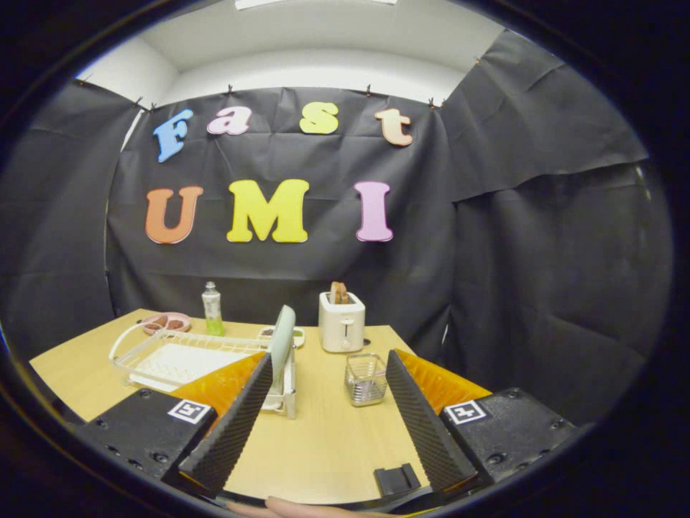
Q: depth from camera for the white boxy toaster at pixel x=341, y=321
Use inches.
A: Close to 25.1 inches.
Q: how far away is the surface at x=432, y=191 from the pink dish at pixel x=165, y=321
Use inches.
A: Somewhere around 54.1 inches.
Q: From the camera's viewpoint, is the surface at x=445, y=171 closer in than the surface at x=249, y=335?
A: No
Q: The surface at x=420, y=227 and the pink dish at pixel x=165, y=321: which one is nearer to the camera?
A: The pink dish at pixel x=165, y=321 is nearer.
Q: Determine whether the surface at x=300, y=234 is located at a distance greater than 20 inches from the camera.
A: Yes
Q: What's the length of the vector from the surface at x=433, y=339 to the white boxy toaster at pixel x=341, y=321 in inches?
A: They're about 27.3 inches apart.
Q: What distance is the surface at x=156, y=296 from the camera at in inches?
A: Looks like 32.3 inches.
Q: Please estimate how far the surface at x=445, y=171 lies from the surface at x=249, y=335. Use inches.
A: About 49.7 inches, straight-line.
